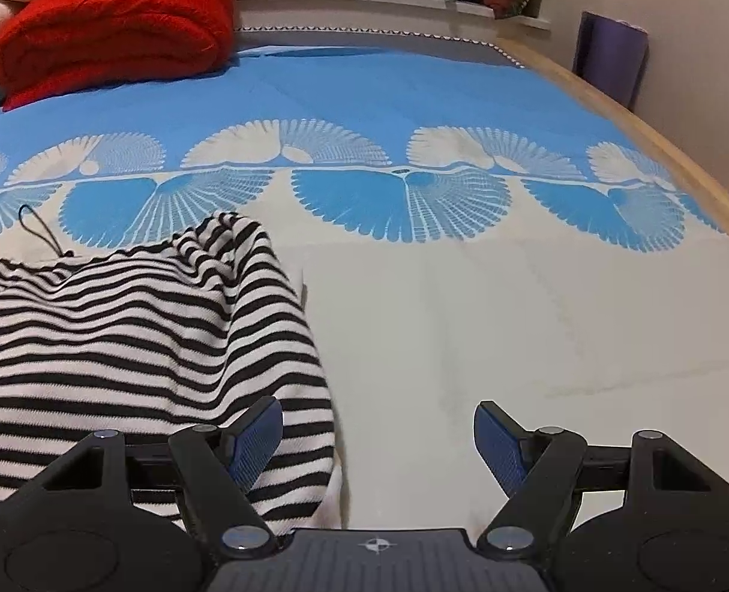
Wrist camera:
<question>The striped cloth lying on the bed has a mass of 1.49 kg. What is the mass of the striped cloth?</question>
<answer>1.49 kg</answer>
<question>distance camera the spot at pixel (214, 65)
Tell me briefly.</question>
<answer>0.838 meters.</answer>
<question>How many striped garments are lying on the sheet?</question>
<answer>There is one striped garment on the sheet.</answer>
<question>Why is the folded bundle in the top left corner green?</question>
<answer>The folded bundle in the top left corner is actually red, not green.</answer>
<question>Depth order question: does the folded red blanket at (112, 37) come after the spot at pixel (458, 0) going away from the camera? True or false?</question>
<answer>False.</answer>
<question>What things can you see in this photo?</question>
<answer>I can see a black and white striped garment, a blue and white sheet with a fan-like pattern, a folded red blanket, a dark purple object by the wall, and a black gripper.</answer>
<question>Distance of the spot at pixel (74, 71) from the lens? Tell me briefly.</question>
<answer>Approximately 0.732 meters.</answer>
